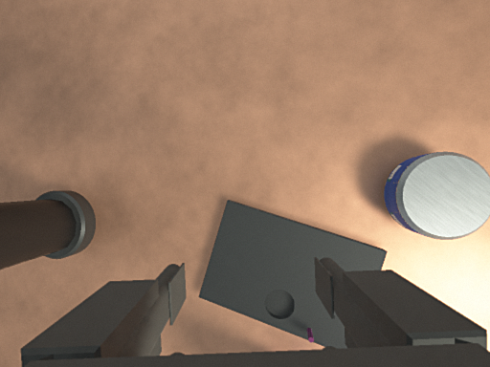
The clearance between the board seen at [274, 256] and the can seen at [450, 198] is 3.1 centimetres.
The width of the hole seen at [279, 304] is 3.4 centimetres.
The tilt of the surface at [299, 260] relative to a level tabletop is 0 deg.
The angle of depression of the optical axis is 81 deg.
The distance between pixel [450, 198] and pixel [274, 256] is 18.1 centimetres.
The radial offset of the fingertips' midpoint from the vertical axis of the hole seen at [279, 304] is 8.8 centimetres.
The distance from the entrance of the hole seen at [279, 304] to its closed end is 0.6 centimetres.
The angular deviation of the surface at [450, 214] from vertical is 90 deg.
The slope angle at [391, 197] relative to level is 89 deg.
